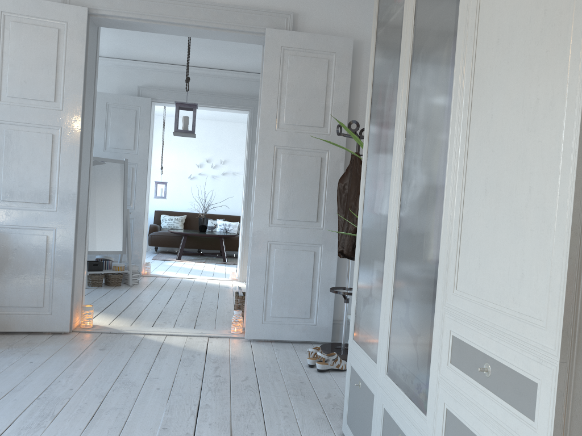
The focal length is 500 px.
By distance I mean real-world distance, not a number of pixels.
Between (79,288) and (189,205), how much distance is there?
6917 mm

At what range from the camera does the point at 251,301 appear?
3.79 m

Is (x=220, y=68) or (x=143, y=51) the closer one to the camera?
(x=143, y=51)

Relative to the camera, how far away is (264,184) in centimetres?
377

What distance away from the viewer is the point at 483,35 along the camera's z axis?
4.06ft

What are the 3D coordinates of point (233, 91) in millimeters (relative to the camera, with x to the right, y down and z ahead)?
(-776, -1833, 6780)

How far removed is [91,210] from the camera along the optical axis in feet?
18.8

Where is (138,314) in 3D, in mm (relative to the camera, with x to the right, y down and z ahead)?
(-1349, 773, 4471)

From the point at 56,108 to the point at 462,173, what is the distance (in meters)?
3.16

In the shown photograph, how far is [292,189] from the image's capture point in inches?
150

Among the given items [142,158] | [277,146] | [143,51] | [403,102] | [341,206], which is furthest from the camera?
[142,158]

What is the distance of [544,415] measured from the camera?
0.91 meters

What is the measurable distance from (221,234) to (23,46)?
578 centimetres

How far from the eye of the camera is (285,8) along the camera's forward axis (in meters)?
3.82

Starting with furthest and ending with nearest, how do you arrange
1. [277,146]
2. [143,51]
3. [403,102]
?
[143,51] > [277,146] > [403,102]

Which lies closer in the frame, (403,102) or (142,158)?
(403,102)

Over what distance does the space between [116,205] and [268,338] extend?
119 inches

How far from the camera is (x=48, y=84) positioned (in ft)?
11.6

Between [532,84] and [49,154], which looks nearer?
[532,84]

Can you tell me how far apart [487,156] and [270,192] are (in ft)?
8.76

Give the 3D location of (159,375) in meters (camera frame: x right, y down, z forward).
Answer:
(-0.76, 0.86, 2.93)

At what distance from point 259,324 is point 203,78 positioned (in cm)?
410

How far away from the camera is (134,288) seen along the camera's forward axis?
575 centimetres
